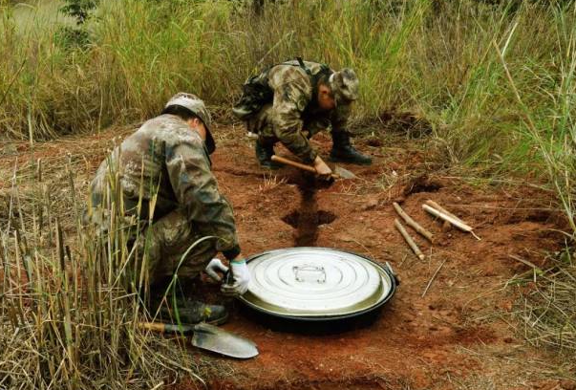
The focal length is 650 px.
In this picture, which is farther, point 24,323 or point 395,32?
point 395,32

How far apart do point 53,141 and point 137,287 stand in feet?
10.1

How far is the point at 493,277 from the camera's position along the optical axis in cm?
368

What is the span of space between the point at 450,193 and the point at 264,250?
1441 mm

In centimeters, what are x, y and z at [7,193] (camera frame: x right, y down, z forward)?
(-191, -1, 446)

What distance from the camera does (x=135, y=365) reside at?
8.80 ft

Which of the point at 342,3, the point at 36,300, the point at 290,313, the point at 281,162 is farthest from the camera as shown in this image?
the point at 342,3

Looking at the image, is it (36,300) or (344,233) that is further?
(344,233)

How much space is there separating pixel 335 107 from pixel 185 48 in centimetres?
163

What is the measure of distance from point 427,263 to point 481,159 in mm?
1301

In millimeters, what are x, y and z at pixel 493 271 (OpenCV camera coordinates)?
(1175, 440, 3716)

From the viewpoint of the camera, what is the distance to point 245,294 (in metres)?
3.32

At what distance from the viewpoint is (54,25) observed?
6178mm

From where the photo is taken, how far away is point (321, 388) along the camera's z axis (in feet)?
9.55

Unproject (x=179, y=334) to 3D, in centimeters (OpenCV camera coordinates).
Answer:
(-52, 66, 310)

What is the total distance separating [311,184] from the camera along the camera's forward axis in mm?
5119

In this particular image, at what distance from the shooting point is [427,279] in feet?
12.5

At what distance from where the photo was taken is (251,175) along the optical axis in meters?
5.19

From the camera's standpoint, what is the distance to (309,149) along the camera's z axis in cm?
499

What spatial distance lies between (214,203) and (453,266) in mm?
1625

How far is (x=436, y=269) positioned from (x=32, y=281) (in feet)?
7.54

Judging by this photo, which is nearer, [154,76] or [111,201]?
[111,201]

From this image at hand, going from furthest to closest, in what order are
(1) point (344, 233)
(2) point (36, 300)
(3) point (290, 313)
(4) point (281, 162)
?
(4) point (281, 162) > (1) point (344, 233) > (3) point (290, 313) > (2) point (36, 300)
